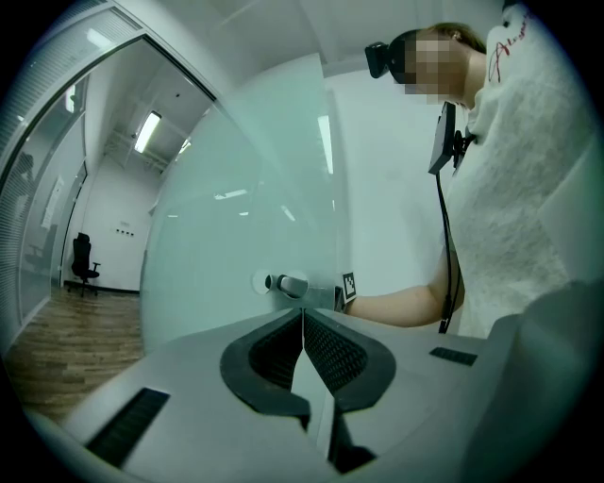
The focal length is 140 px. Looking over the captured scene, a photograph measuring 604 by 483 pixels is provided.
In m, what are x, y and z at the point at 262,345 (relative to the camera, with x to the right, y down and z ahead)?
(-0.020, 0.055, 0.063)

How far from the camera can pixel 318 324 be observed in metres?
0.087

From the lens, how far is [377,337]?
61mm

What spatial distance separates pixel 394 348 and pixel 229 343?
7.8 centimetres

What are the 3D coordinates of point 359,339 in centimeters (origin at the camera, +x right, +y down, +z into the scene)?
(2.9, 5.1, 6.1)

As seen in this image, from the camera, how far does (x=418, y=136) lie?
402 millimetres

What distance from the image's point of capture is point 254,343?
5.9cm

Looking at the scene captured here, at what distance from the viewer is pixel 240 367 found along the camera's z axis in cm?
4.2

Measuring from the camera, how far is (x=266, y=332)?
0.070 meters

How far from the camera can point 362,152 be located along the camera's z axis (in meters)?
0.503

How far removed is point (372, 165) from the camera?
472 millimetres

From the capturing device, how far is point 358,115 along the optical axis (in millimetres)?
560

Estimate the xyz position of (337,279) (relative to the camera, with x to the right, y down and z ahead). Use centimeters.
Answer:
(7.3, 8.2, 28.2)
